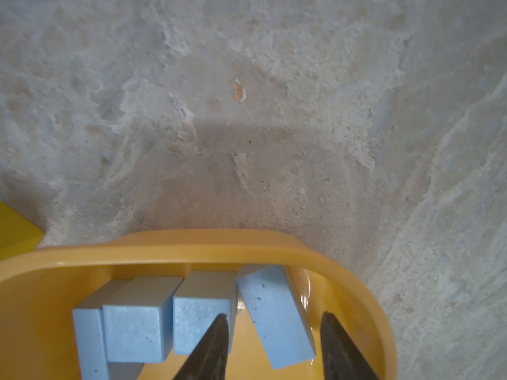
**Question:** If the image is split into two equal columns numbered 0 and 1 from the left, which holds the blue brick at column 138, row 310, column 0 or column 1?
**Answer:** column 0

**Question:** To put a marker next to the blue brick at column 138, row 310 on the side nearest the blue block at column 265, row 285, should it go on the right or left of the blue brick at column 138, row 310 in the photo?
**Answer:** right

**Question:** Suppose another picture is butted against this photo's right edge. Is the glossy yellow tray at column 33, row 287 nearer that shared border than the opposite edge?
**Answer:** no

